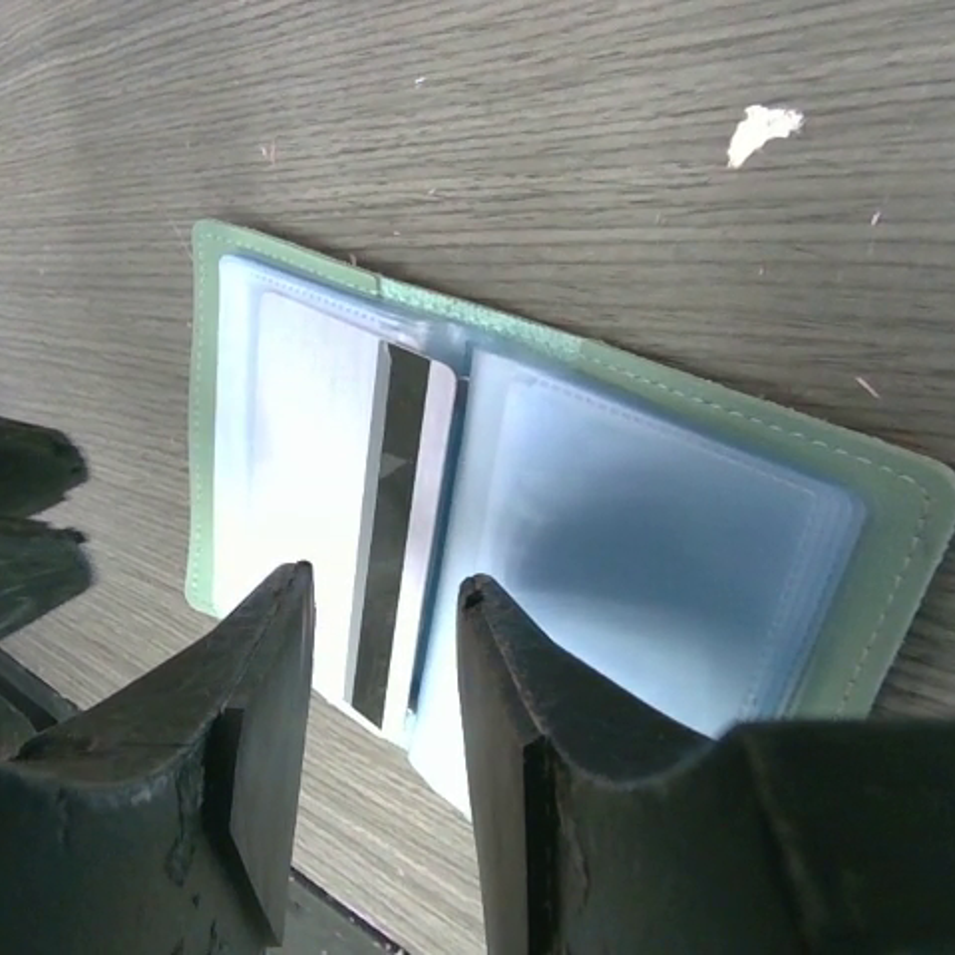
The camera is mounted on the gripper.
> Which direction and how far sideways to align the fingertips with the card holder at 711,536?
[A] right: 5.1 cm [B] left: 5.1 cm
[A] right: 5.1 cm
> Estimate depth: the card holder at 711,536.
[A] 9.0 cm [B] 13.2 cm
[B] 13.2 cm
